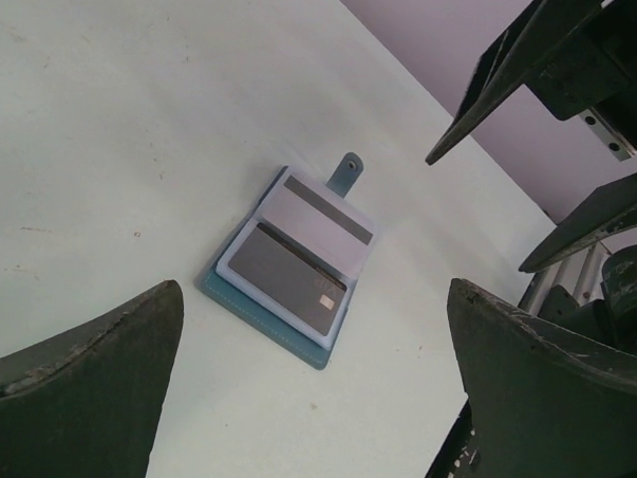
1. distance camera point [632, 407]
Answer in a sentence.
Relative to the camera, point [632, 407] sits at a depth of 6.2 cm.
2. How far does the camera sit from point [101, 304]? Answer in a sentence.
Point [101, 304] appears at a camera distance of 26.3 cm.
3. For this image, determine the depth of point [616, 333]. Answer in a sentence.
The camera depth at point [616, 333] is 38.3 cm.
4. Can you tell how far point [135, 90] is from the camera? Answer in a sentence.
Judging by eye, point [135, 90] is 37.4 cm from the camera.
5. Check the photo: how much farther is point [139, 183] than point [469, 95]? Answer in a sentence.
How much farther point [139, 183] is than point [469, 95] from the camera: 7.0 cm.
